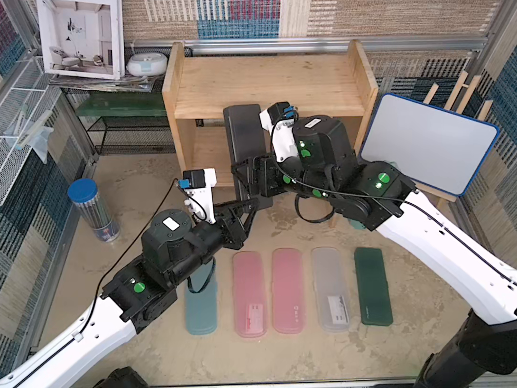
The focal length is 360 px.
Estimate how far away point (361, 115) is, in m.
0.708
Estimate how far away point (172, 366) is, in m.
0.817
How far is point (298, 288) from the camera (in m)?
0.922
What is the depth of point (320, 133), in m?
0.467
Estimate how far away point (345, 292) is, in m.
0.903
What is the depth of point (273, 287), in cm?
91.5
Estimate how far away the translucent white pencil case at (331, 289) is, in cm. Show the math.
True size ≈ 21.8 cm
Opposite edges: (326, 246), (336, 332)
Size in the image = √((336 - 326)² + (332 - 246)²) = 87 px
Depth = focal length · true size / size in the image = 360 · 21.8 / 87 = 90.2 cm
